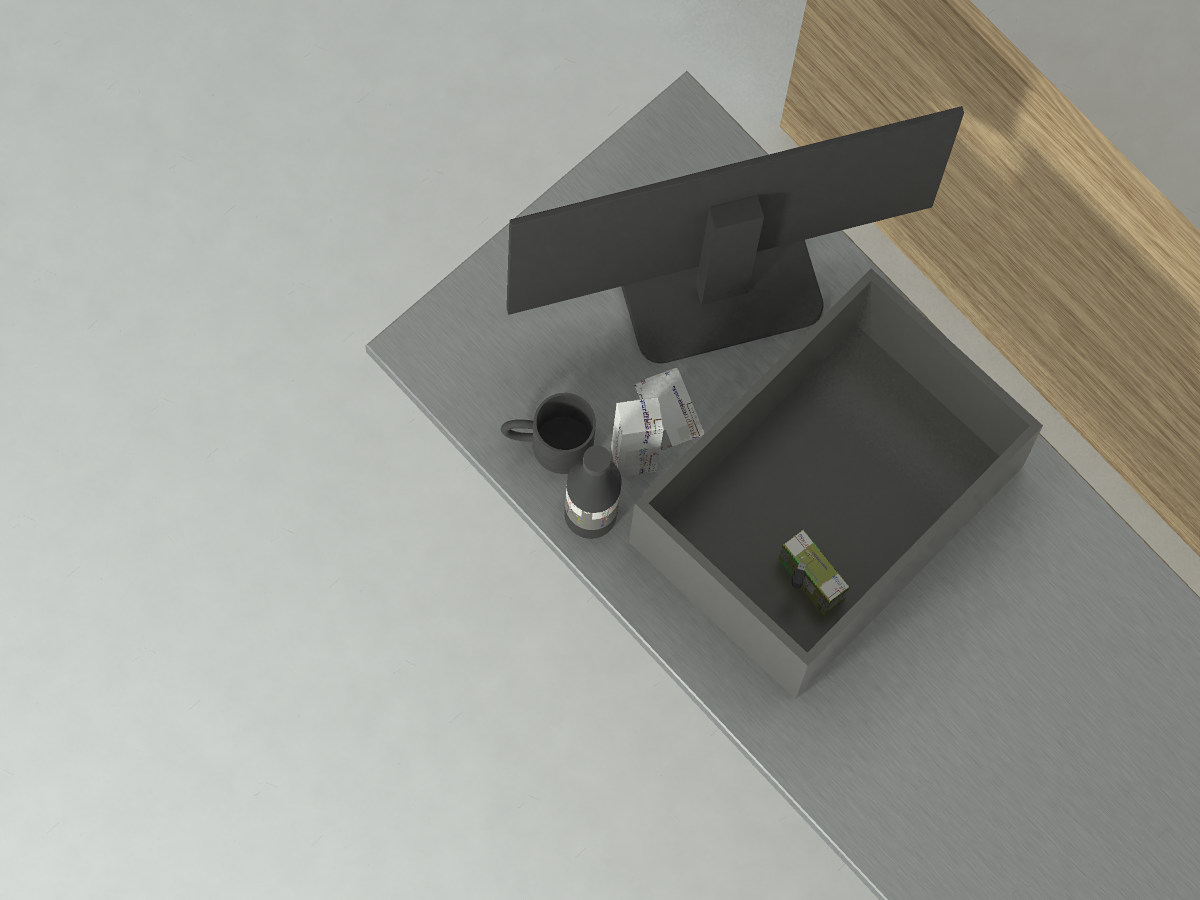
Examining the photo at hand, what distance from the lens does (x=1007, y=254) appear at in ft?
16.49

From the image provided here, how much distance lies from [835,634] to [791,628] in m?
0.18

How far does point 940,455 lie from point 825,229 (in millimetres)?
290

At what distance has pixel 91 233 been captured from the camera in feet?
17.45

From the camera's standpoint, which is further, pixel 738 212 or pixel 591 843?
pixel 591 843

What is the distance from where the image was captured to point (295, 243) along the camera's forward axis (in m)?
5.32

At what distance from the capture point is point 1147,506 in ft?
17.27

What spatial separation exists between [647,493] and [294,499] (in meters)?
0.91

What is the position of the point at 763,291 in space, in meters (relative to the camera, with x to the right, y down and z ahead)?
(0.188, -0.183, 4.671)

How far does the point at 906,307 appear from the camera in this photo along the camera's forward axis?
4.50m

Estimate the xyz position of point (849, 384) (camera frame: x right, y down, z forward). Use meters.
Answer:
(0.286, -0.075, 4.652)

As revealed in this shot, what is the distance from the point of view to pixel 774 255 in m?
4.68

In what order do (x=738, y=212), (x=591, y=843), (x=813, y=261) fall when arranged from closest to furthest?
(x=738, y=212), (x=813, y=261), (x=591, y=843)

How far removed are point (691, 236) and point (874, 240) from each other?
0.90 m

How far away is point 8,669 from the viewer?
203.07 inches

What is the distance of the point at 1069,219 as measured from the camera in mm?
4767

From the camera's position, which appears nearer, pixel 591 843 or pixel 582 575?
pixel 582 575
